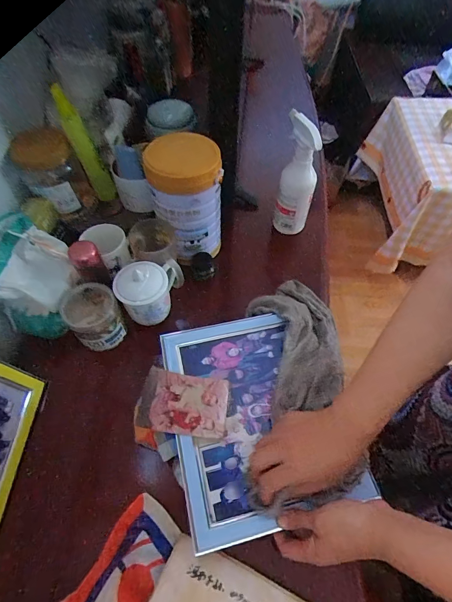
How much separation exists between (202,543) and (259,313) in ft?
1.113

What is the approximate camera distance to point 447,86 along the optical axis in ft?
4.641

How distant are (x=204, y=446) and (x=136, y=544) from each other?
0.146m

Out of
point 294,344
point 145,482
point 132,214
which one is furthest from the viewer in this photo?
point 132,214

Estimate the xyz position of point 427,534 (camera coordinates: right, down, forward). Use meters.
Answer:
(0.192, 0.223, 0.320)

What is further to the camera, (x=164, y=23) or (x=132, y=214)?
(x=164, y=23)

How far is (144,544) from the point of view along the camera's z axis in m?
0.434

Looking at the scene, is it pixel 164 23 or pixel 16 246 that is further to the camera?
pixel 164 23

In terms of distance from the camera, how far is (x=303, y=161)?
23.44 inches

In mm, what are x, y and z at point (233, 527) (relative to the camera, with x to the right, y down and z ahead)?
(9, 279, 412)

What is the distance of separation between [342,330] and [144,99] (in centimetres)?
108.9

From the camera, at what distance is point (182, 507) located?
17.73 inches

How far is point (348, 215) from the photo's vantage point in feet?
5.166

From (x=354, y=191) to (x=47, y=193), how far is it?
4.585 feet

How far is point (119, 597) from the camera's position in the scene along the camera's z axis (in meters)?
0.387

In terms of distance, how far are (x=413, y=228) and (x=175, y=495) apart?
3.791 ft

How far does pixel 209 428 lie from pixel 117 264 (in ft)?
1.048

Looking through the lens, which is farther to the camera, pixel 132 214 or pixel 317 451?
pixel 132 214

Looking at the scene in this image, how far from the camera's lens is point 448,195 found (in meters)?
1.086

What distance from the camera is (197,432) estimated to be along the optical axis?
1.530 ft

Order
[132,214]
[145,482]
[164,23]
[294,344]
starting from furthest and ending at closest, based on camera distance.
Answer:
[164,23] → [132,214] → [294,344] → [145,482]

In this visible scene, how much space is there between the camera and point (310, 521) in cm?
38.2

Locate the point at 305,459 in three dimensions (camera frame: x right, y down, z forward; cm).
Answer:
(9.5, 18.8, 39.8)
